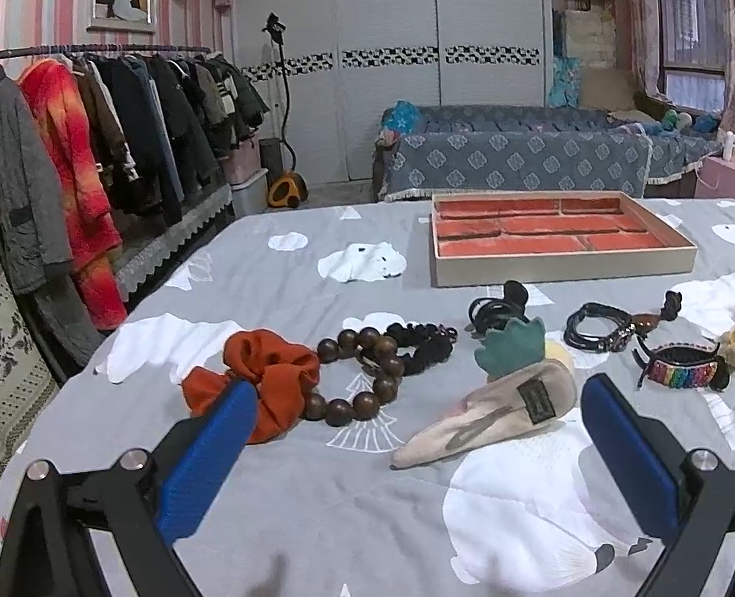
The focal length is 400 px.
Query: Give me the depth of the spot at (502, 93). Use m. Number only.
Result: 3.22
Query: camera to the spot at (654, 289) distance pls
Use m. Number only.
Result: 0.36
Query: Could you check if the spot at (631, 314) is closer to the camera than 0.2 m? Return a boolean.
Result: false
Query: What's the camera's distance to the spot at (383, 449) (m)? Number only.
Result: 0.26
